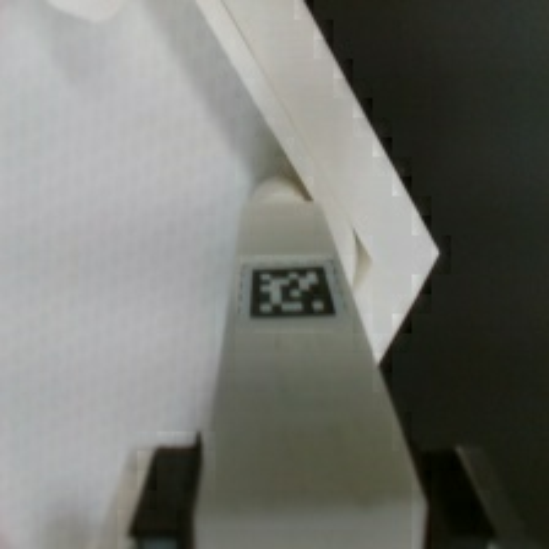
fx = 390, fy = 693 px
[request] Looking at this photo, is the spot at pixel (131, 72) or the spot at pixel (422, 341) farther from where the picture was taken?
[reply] The spot at pixel (422, 341)
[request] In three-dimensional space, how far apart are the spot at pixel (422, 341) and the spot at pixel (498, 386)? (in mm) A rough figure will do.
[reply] 44 mm
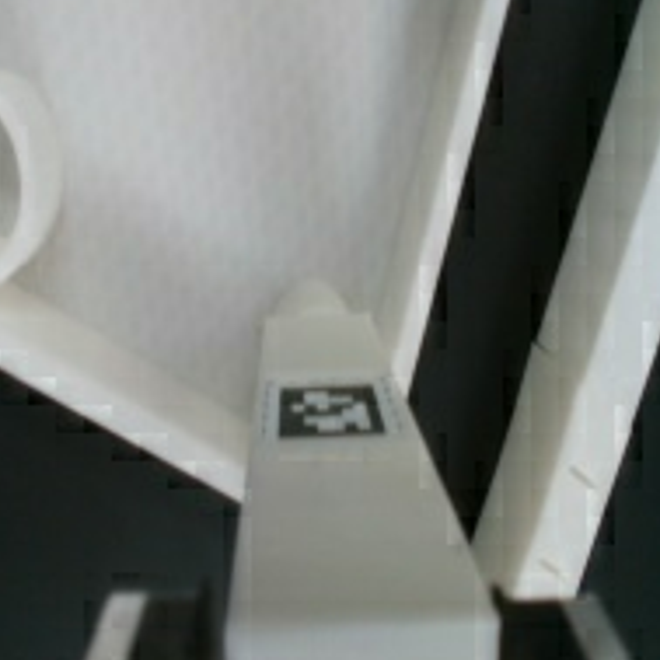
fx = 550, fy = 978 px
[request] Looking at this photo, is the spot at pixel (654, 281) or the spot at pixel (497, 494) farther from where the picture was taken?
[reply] The spot at pixel (497, 494)
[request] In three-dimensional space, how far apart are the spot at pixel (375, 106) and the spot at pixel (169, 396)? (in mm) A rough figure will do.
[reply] 88 mm
